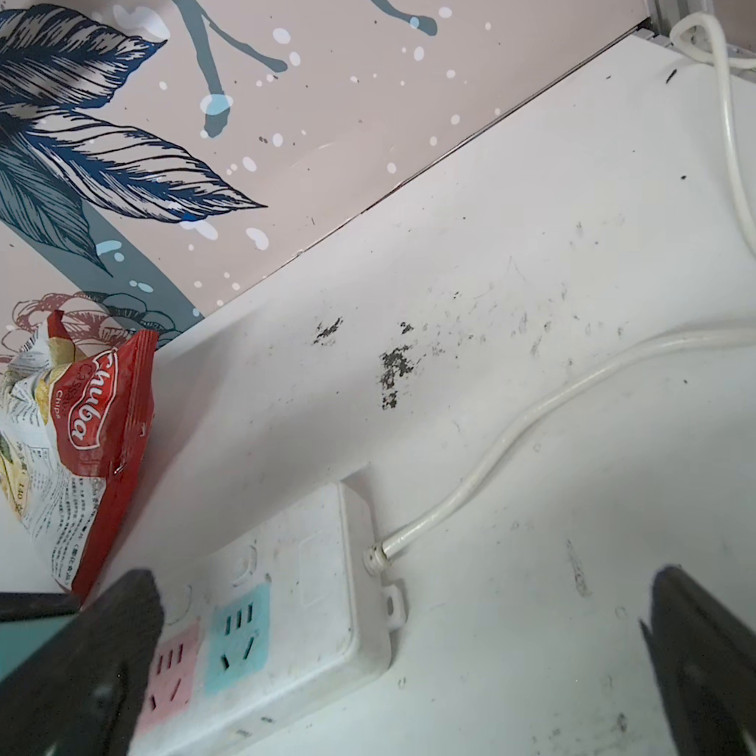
Input: How far past the fingertips, in the pointing direction, is the white power strip at (281, 615)? Roughly is fine.
Output: 8cm
Input: By how much, and which way, is the white power strip at (281, 615) off to the side of the gripper? Roughly is fine.
Output: left by 5cm
